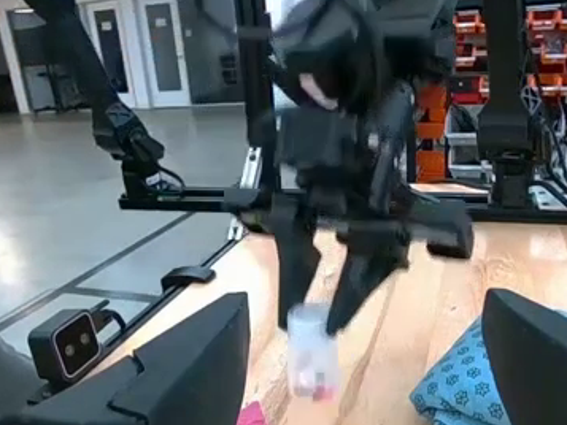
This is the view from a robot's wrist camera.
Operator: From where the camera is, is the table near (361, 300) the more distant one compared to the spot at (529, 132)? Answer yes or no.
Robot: no
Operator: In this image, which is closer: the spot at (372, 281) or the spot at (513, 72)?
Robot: the spot at (372, 281)
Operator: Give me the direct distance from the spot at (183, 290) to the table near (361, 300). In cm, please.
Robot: 29.9 cm
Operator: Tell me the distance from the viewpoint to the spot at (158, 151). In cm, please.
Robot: 89.0 cm
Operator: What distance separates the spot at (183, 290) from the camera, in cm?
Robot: 58.2 cm
